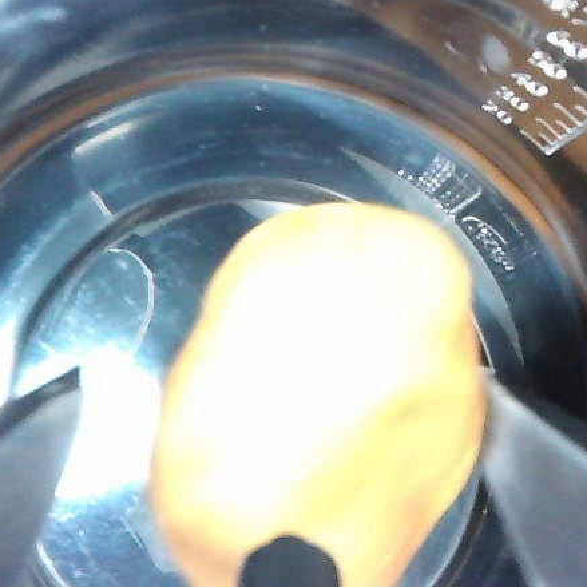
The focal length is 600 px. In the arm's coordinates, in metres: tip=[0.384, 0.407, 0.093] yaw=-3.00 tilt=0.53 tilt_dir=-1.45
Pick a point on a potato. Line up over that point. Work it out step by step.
Potato: at (322, 393)
Going straight down, the gripper lands at: (278, 380)
Error right in the picture ≈ 0.007 m
Error up in the picture ≈ -0.001 m
Picture right, in the arm's axes = (cos(yaw), sin(yaw)) = (cos(-3.00), sin(-3.00)) = (-0.990, -0.141)
Picture up, in the arm's axes = (-sin(yaw), cos(yaw)) = (0.141, -0.990)
Move = error right * picture right + error up * picture up = 0.007 * (-0.990, -0.141) + (-0.001) * (0.141, -0.990) = (-0.007, 0.000) m
Goal = tip + move = (0.384, 0.407) + (-0.007, 0.000) = (0.377, 0.407) m
Length of the move = sqrt((-0.007)^2 + 0.000^2) = 0.007 m
Lined up already (within 0.02 m)? 0.007 < 0.02, so yes
